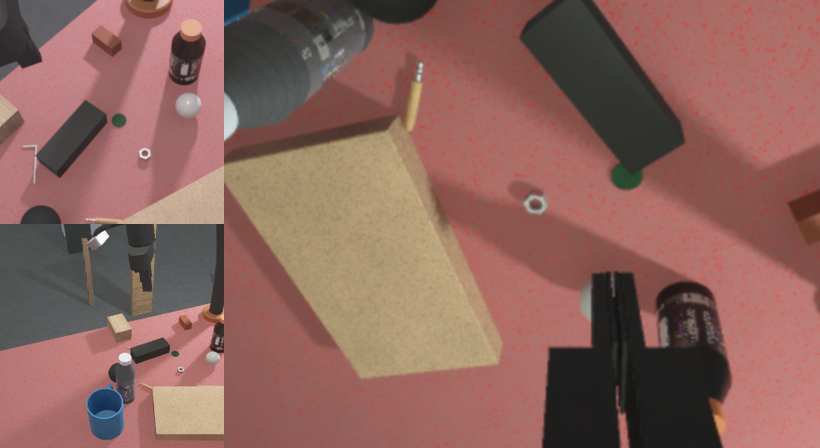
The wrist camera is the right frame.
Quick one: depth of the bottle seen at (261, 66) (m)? 0.26m.
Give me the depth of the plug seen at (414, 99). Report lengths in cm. 38cm.
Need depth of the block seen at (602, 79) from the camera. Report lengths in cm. 33cm.
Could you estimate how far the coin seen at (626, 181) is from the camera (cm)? 40cm.
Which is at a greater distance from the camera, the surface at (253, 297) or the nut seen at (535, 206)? The surface at (253, 297).
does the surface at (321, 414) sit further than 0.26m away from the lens Yes.
